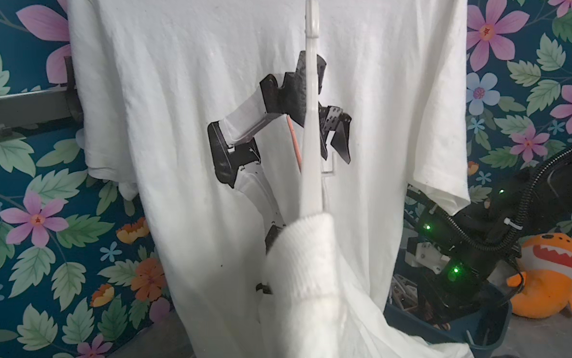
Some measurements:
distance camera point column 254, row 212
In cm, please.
43.3 centimeters
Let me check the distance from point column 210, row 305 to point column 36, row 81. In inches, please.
13.4 inches
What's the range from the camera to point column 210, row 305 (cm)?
43.1 centimeters
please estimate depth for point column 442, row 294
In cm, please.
46.3 centimeters
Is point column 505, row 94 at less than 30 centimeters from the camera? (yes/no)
no
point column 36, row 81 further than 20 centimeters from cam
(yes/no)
yes
